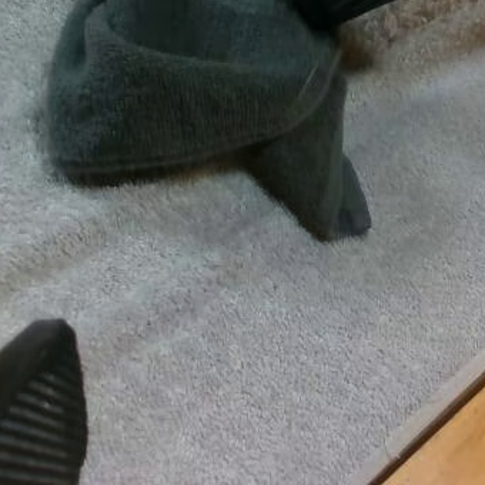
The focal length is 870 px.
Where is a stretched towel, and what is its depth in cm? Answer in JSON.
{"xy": [190, 63], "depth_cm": 34.5}
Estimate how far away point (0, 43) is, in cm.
39.9
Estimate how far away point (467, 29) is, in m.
0.484
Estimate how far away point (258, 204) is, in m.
0.386
